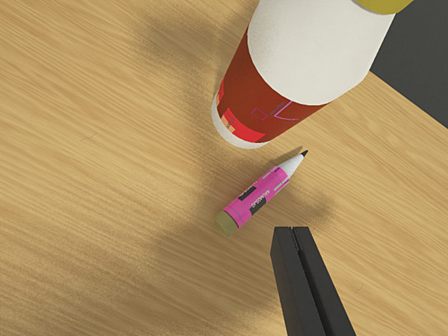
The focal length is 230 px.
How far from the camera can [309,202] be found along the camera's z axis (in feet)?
0.559

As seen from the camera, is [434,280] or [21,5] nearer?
[21,5]

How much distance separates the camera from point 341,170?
0.603 ft

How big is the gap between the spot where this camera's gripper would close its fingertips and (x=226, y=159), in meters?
0.068

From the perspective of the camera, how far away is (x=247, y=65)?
9.8 centimetres

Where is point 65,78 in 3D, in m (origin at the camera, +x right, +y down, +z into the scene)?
(-0.098, -0.056, 0.140)

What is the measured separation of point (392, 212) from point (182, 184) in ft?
0.580

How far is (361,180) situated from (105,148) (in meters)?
0.196

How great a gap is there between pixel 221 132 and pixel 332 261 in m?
0.124

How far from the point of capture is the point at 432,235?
0.197 m

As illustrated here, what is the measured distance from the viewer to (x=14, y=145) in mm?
126

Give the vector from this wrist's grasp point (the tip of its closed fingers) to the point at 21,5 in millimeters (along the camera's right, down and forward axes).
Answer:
(-161, -141, 21)

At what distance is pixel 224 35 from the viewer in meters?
0.178

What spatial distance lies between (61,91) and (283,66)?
0.134m

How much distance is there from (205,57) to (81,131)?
0.329ft

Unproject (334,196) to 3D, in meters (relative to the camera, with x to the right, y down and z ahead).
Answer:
(0.087, 0.023, 0.177)

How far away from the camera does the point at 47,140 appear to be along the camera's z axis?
131 millimetres

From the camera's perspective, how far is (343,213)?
0.579 feet

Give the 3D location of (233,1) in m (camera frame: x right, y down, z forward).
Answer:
(0.008, -0.139, 0.187)

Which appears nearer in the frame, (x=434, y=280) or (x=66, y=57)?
(x=66, y=57)

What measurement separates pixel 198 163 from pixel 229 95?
1.99 inches

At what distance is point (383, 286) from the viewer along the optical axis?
174 millimetres

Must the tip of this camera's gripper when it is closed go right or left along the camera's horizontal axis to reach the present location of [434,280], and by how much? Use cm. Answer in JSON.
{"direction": "right", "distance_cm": 14.1}
